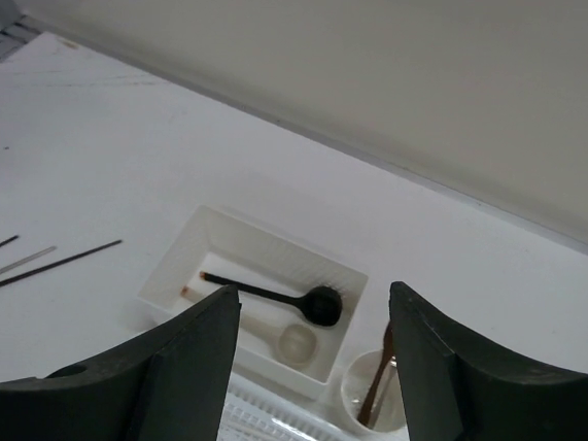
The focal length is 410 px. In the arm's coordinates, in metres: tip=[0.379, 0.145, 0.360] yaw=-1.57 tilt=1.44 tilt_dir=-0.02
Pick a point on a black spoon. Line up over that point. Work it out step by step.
Black spoon: pixel (320, 306)
Where the gripper would land: (287, 426)
Offset right in the picture ≈ 0.032 m
Offset up in the picture ≈ 0.121 m
Picture right, in the arm's axes = (cos(yaw), sin(yaw)) = (cos(-1.57), sin(-1.57)) = (0.001, -1.000)
Picture up, in the arm's axes = (-sin(yaw), cos(yaw)) = (1.000, 0.001)
Move = offset right × picture right + offset up × picture up = 0.032 × (0.001, -1.000) + 0.121 × (1.000, 0.001) = (0.121, -0.032) m
New position = tip + move = (0.379, 0.145) + (0.121, -0.032) = (0.500, 0.113) m
Distance to move = √(0.121² + (-0.032)²) = 0.125 m
Lined up before moving (within 0.02 m)? 0.125 ≥ 0.02, so no
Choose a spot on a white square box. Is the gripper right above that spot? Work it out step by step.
White square box: pixel (225, 246)
Where the gripper would land: (287, 426)
Offset right in the picture ≈ -0.083 m
Offset up in the picture ≈ 0.189 m
Picture right, in the arm's axes = (cos(yaw), sin(yaw)) = (cos(-1.57), sin(-1.57)) = (0.001, -1.000)
Picture up, in the arm's axes = (-sin(yaw), cos(yaw)) = (1.000, 0.001)
Move = offset right × picture right + offset up × picture up = -0.083 × (0.001, -1.000) + 0.189 × (1.000, 0.001) = (0.189, 0.083) m
New position = tip + move = (0.379, 0.145) + (0.189, 0.083) = (0.568, 0.228) m
Distance to move = √(0.189² + 0.083²) = 0.206 m
Lined up (within 0.02 m)? 0.206 ≥ 0.02, so no
